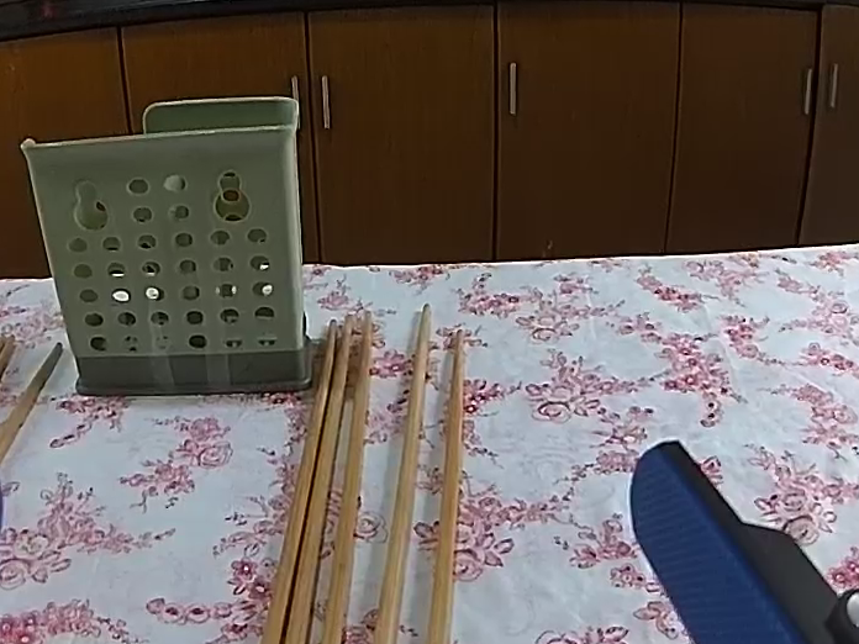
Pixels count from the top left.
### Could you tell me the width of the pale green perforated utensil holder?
5.1 inches

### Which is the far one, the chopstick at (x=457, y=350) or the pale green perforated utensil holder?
the chopstick

